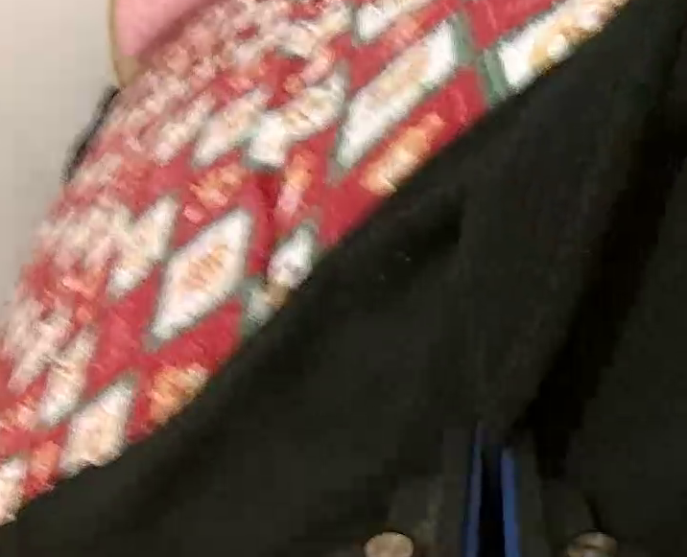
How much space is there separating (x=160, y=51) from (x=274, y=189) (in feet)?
4.152

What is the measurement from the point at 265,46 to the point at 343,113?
0.348 m

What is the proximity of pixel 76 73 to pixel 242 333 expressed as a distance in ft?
6.172

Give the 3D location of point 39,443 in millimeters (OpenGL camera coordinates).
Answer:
(-253, -127, -423)

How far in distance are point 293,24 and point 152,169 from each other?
21.7 cm

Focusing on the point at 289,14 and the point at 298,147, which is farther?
the point at 289,14

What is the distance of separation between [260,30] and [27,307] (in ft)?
1.569

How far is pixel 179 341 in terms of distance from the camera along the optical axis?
331mm

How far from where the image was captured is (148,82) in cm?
116.6

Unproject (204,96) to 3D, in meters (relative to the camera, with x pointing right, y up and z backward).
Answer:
(-0.169, 0.209, -0.661)

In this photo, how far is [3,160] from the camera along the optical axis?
5.833ft

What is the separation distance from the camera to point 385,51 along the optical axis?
1.197ft

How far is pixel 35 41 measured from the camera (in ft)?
5.646

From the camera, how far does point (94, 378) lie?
0.401 m

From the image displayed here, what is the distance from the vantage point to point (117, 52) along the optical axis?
68.53 inches

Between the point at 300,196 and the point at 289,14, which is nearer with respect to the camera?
the point at 300,196

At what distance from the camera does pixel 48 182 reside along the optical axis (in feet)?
6.250

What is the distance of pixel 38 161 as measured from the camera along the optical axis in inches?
74.79

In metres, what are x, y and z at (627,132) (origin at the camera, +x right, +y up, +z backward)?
(0.065, 0.035, -0.124)

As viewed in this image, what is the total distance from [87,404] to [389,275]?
11.47 inches
